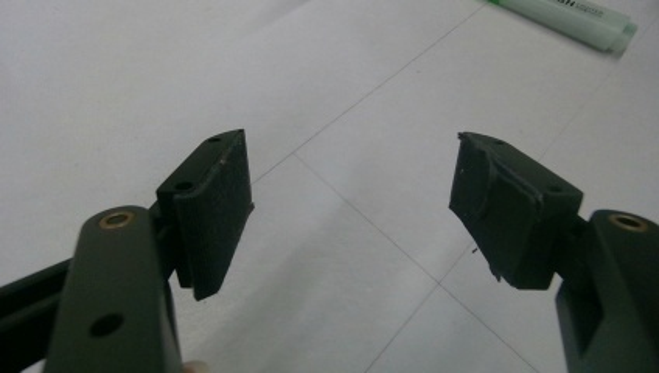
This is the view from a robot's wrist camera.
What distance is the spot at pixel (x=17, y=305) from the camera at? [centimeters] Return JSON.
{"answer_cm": 6.3}
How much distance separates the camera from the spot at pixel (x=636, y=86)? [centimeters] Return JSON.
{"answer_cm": 20.2}
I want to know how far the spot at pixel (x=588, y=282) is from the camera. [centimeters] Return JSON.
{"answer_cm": 6.8}
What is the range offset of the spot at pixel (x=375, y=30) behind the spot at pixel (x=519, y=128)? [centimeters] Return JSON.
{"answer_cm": 3.6}
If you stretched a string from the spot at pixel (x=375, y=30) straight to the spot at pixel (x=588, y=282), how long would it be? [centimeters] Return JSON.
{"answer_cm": 19.7}
